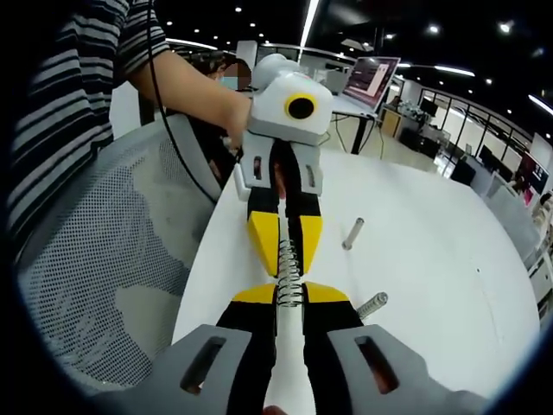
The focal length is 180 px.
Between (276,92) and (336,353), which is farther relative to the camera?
(276,92)

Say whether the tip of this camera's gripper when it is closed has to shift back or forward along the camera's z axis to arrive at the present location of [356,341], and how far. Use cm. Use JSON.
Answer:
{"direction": "back", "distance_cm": 7.6}

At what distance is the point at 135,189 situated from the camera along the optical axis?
0.178 meters

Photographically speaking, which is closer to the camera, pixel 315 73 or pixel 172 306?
pixel 172 306

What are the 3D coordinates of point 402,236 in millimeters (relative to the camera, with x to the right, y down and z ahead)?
(233, 61, 301)

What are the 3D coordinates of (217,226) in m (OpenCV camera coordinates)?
(-0.106, 0.033, 0.278)

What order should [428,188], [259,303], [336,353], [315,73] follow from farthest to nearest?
[315,73]
[428,188]
[259,303]
[336,353]

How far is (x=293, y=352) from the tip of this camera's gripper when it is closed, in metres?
0.096

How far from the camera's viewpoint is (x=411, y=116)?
350.9 cm

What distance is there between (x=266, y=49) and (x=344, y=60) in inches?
100.03

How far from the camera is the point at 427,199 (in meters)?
0.430

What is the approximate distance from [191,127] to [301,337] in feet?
1.155

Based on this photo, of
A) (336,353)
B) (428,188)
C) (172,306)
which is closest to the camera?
(336,353)

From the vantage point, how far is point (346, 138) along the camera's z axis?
9.925 ft

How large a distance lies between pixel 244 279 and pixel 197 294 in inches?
2.53

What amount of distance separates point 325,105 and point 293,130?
0.125 feet

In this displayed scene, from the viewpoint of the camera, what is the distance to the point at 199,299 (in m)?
0.181

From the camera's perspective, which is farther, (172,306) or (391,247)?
(391,247)

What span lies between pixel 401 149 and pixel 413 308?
451.9 cm

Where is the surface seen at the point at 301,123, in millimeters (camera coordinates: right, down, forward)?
(16, -74, 154)

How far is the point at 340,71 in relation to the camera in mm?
4355

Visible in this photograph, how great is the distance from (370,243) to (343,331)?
10.23 inches

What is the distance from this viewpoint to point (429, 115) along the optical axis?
3043mm

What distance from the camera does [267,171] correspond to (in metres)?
0.157

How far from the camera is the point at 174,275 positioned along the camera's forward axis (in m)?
0.215

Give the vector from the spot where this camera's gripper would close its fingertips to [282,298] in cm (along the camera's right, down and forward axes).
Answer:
(-0.4, 0.4, -0.9)

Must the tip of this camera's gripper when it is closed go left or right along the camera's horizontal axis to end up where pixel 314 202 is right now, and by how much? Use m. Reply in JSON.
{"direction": "right", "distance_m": 0.024}
